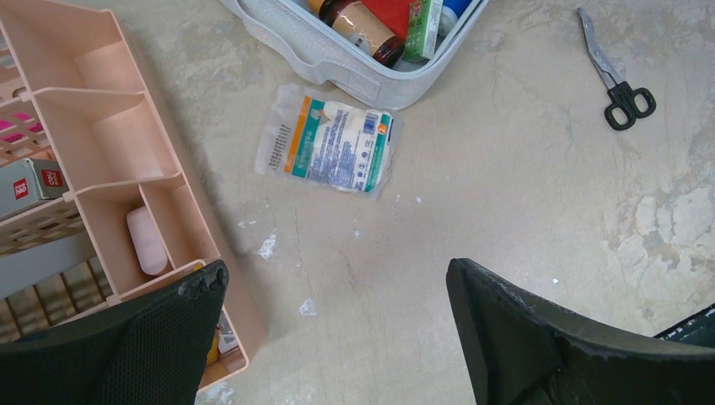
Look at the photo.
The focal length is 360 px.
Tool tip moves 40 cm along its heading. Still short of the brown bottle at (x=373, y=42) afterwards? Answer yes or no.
no
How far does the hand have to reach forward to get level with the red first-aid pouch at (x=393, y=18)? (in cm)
about 30.1 cm
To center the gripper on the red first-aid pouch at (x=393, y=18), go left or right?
right
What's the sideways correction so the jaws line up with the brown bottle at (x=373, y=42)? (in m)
right 0.018 m
